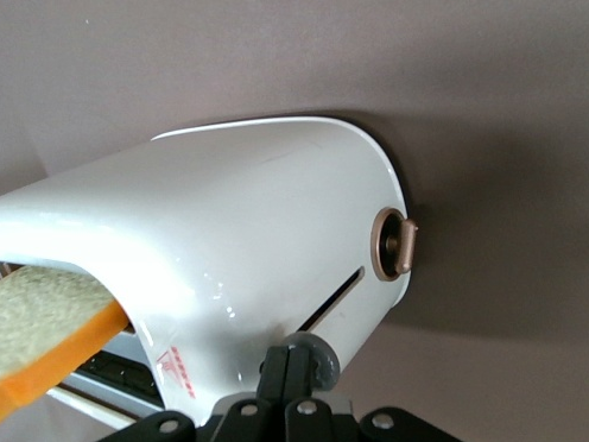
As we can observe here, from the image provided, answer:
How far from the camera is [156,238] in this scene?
0.545 feet

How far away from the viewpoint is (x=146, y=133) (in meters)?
0.385

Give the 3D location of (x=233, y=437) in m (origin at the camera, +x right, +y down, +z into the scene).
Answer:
(-0.013, 0.047, 0.100)

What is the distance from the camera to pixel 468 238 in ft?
0.851

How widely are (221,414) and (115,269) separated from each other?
8.2 centimetres

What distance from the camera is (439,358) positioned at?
0.306 metres

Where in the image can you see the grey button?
(317, 365)

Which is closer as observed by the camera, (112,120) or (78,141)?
(112,120)

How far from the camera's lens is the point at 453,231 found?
26.3cm

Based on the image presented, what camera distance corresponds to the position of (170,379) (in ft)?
0.603

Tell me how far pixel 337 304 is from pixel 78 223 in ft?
0.369

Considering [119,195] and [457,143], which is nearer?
[119,195]

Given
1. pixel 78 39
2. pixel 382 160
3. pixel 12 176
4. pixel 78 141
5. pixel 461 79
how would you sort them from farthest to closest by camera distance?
1. pixel 12 176
2. pixel 78 141
3. pixel 78 39
4. pixel 382 160
5. pixel 461 79

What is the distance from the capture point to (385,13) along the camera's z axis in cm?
23.5

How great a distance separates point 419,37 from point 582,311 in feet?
0.561

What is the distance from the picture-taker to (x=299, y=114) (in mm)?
292

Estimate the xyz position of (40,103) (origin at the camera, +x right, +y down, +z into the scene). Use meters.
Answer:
(-0.249, -0.116, 0.461)

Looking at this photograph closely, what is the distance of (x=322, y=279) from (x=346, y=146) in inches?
3.08
